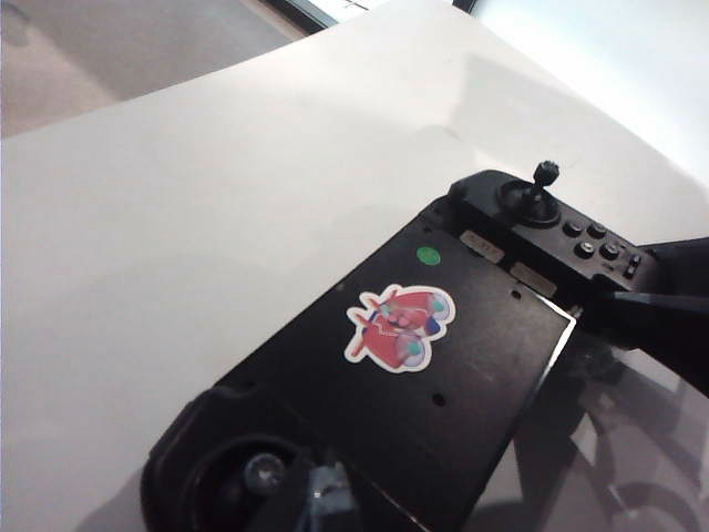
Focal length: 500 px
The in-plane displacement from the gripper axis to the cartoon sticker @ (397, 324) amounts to 2.0 centimetres to the right and 2.7 centimetres down.
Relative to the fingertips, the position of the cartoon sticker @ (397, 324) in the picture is higher.
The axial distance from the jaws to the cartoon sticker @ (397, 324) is 8.4 centimetres.
